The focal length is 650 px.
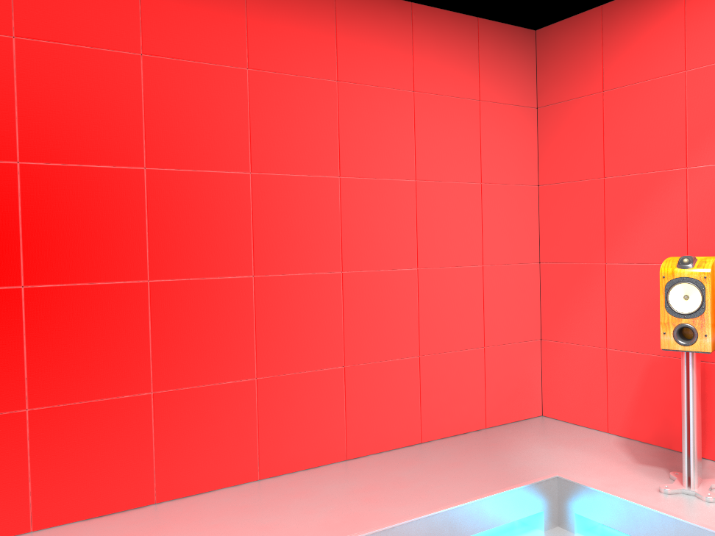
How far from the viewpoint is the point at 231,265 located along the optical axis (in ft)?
10.2

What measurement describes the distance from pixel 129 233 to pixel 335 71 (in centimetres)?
135

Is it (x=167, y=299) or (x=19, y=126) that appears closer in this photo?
(x=19, y=126)

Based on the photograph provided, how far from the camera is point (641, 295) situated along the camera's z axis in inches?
143

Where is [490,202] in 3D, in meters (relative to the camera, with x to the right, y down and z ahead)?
(0.81, -0.40, 3.99)

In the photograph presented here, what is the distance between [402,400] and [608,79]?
2.18m

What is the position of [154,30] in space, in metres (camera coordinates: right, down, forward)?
(-0.90, -1.06, 2.89)

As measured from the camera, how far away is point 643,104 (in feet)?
11.7

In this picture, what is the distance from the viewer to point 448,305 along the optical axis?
3.82 meters

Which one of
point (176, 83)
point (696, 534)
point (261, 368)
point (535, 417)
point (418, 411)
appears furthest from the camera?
point (535, 417)

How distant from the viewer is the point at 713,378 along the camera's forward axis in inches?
130

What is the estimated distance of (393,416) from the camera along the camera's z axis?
3.62 metres

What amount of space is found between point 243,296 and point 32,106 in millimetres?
1212

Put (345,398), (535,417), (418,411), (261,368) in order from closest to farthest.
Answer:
(261,368) → (345,398) → (418,411) → (535,417)

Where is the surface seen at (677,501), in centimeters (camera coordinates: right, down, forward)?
(138, 101, 282)

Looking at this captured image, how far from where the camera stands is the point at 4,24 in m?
2.58

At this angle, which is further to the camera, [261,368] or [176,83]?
[261,368]

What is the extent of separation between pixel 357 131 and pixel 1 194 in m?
1.72

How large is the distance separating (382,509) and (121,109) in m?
2.06

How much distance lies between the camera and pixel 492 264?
13.2 ft

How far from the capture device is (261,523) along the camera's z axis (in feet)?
8.82

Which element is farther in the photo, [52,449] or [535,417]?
[535,417]

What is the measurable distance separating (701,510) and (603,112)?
2.19 meters
